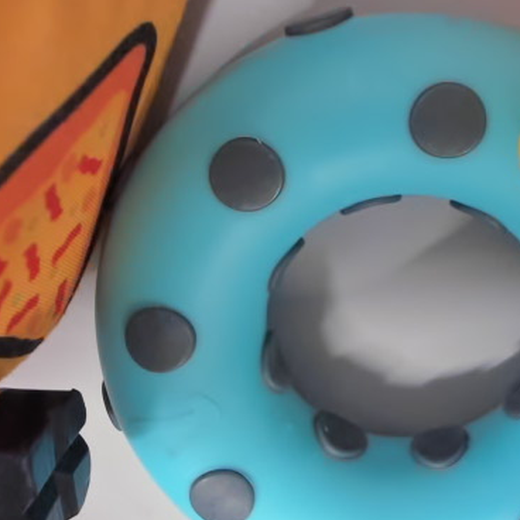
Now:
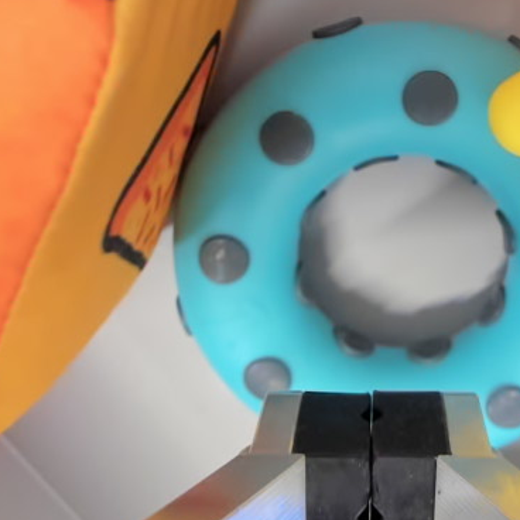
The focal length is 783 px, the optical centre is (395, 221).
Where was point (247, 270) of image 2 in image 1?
[194, 353]
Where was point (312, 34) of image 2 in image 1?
[285, 31]
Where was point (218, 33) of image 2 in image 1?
[147, 26]
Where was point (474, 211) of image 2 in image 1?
[503, 261]
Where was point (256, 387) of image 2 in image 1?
[207, 509]
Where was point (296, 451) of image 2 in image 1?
out of view
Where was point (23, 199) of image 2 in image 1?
out of view
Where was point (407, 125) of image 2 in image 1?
[415, 157]
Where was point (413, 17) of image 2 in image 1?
[422, 10]
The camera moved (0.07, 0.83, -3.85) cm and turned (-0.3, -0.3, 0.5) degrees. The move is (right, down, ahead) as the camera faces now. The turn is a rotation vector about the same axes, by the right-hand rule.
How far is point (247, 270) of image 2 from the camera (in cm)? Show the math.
Match in image 1: (194, 353)
Lens distortion: small
With the camera's turn undone = (194, 353) rotated by (0.3, 0.3, -0.5) degrees = (200, 350)
Parallax in y = 350 - 270 = 80 px
Pixels from centre = 350 - 221 = 129 px
Depth = (focal length · move down - pixels from centre · move ahead) / parallax = (783 · 0.83 - 129 · (-3.85)) / 80 = (649.89 - (-496.65)) / 80 = 1146.54 / 80 = 14.3 cm
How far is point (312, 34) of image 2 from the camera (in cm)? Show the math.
Match in image 1: (285, 31)
Lens distortion: small
With the camera's turn undone = (285, 31) rotated by (0.3, 0.3, -0.5) degrees = (287, 28)
Parallax in x = 287 - 312 = -25 px
Pixels from centre = 287 - 395 = -108 px
Depth = (focal length · move right - pixels from centre · move ahead) / parallax = (783 · 0.07 - (-108) · (-3.85)) / (-25) = (54.81 - 415.8) / (-25) = -360.99 / (-25) = 14.4 cm
